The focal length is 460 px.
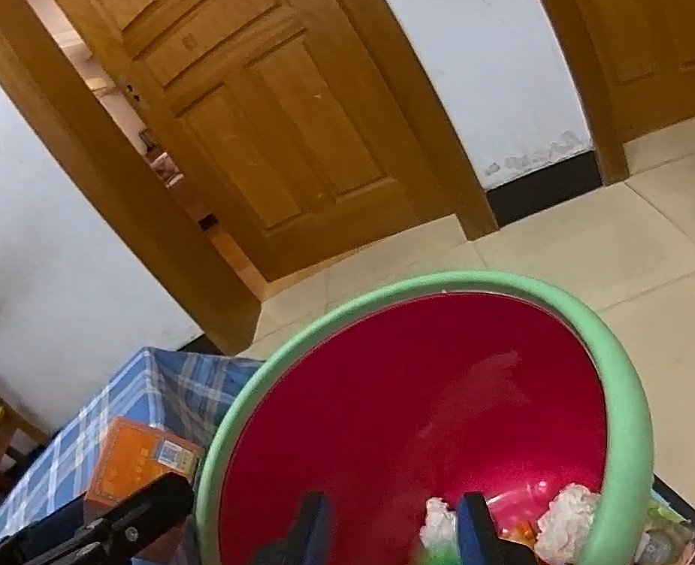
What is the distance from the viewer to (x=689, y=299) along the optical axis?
2.507 ft

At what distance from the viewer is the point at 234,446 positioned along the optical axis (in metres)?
0.27

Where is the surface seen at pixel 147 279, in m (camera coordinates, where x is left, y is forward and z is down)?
(0.641, 1.405, -0.033)

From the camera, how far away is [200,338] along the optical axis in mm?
1536

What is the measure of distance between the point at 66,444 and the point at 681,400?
34.89 inches

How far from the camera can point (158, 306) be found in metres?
1.46

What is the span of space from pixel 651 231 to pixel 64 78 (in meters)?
1.71

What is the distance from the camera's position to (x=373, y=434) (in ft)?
1.08

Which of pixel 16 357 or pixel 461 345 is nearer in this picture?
pixel 461 345

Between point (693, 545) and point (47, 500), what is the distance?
0.58 meters

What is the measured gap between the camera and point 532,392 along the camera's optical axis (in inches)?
11.42

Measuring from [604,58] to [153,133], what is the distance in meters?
1.51

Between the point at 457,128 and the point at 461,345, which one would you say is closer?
the point at 461,345

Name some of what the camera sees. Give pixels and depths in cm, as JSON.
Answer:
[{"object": "basin", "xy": [625, 397], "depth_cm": 13.8}, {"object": "picture book", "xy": [693, 562], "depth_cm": 24.7}, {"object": "orange box", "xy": [139, 463], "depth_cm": 16.7}]

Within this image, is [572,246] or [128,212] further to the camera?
[128,212]

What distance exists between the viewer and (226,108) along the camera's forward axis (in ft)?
4.70

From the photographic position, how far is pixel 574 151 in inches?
46.24

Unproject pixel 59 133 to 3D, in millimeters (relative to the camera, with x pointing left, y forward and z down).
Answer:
(831, 1119, -477)
